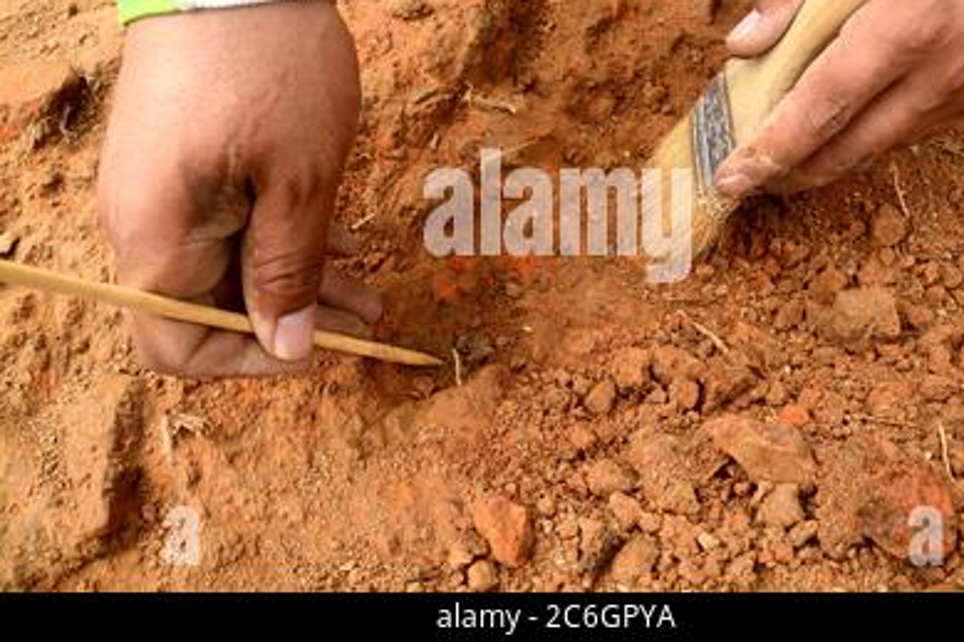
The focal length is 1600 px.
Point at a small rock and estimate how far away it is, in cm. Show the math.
Location: (880, 499)
Endpoints: (819, 482), (955, 521)
Apparent size = sqrt((955 - 819)**2 + (521 - 482)**2) = 141 px
Physical size ~ 4.7 cm
Distance from the camera = focal length * physical size / apparent size = 1600 * 4.7 / 141 = 53.3 cm
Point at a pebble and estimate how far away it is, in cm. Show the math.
Location: (764, 449)
Endpoints: (707, 425), (811, 469)
Apparent size = sqrt((811 - 707)**2 + (469 - 425)**2) = 113 px
Physical size ~ 3.9 cm
Distance from the camera = focal length * physical size / apparent size = 1600 * 3.9 / 113 = 55.2 cm
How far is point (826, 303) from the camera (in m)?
0.601
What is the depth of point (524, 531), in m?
0.537
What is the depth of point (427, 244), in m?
0.619
